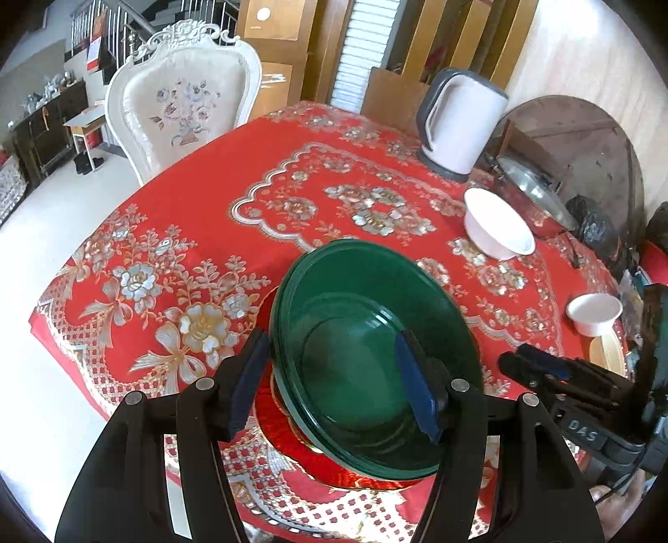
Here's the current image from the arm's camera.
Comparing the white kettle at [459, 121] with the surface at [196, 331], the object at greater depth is the white kettle at [459, 121].
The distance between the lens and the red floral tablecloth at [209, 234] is 0.283 m.
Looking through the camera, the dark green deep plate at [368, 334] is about 0.212 m away.
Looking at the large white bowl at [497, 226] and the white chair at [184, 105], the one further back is the white chair.
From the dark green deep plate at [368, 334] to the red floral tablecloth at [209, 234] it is 0.214 m.
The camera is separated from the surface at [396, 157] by 0.503 m.
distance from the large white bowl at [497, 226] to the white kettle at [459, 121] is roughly 0.225 m
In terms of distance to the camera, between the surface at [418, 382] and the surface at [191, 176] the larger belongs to the surface at [191, 176].
